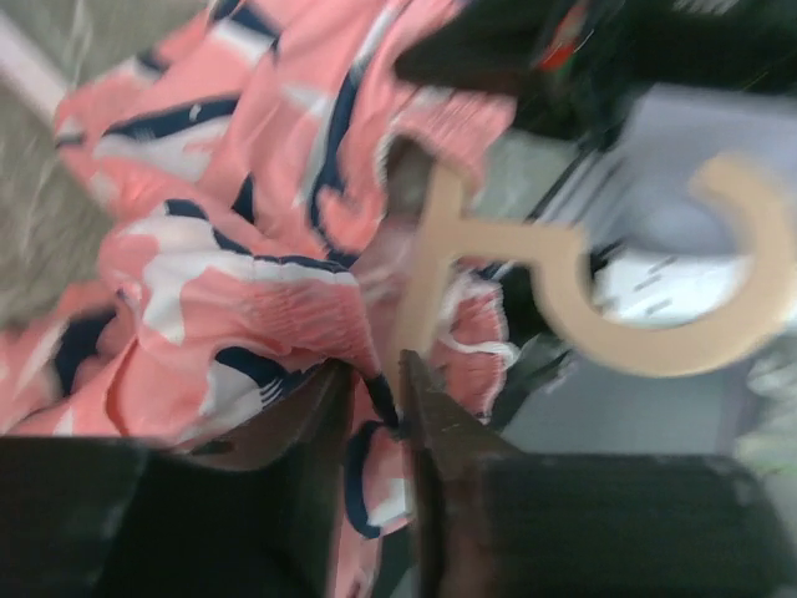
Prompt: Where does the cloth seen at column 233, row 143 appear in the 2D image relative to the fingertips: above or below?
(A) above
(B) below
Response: A

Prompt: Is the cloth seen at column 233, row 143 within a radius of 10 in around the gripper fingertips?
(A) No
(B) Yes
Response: B

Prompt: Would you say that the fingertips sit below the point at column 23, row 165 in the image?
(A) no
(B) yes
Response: B

